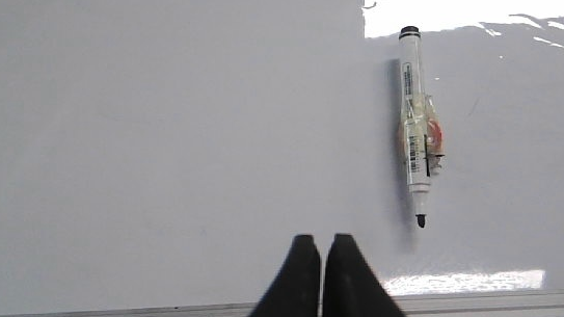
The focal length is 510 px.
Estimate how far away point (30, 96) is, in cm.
36.3
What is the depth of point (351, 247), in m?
0.103
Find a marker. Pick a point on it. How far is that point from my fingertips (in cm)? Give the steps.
Where the fingertips would meet: pixel (321, 271), depth ≈ 11.6 cm
Marker: pixel (421, 128), depth ≈ 33.1 cm
Ahead = object depth − fingertip depth = 33.1 − 11.6 = 21.5 cm
Right of the fingertips ≈ 6.3 cm
Down from the fingertips ≈ -3.1 cm
Straight-line distance = √(ahead² + right² + down²) = √(21.5² + 6.3² + (-3.1)²) = 22.6 cm
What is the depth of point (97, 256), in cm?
32.6
